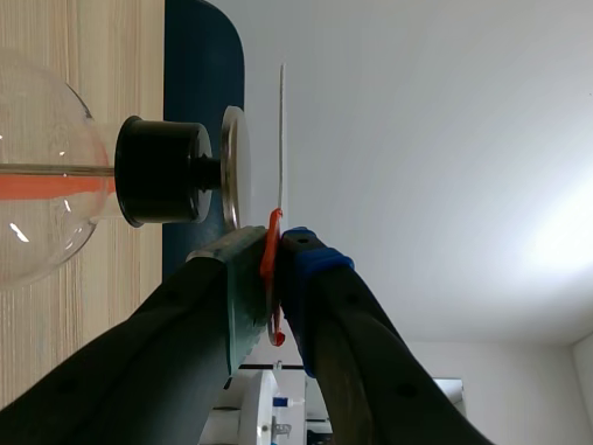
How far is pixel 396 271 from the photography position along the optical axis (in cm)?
181.7

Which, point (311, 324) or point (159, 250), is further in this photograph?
point (159, 250)

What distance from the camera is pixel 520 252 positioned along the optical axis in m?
1.65

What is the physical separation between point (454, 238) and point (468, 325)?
2.790ft

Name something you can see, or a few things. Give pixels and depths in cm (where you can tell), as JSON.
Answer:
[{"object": "thin white disc", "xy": [283, 129]}, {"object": "black stopper", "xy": [162, 171], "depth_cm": 15.0}]

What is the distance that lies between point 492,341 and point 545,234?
1.09 m

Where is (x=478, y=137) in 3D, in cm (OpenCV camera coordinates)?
(47.9, -22.5, 118.4)

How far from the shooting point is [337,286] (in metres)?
0.10

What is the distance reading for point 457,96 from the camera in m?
1.08

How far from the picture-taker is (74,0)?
1.114ft

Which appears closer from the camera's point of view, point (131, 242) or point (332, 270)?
point (332, 270)

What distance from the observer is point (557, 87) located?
103.4 centimetres

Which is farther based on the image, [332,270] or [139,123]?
[139,123]

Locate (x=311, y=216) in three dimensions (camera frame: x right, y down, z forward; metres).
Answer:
(0.050, -0.019, 1.526)

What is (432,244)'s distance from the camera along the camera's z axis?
64.59 inches

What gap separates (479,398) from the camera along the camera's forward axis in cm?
233.1

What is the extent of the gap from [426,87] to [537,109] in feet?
0.96

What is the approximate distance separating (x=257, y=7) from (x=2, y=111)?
2.875 feet
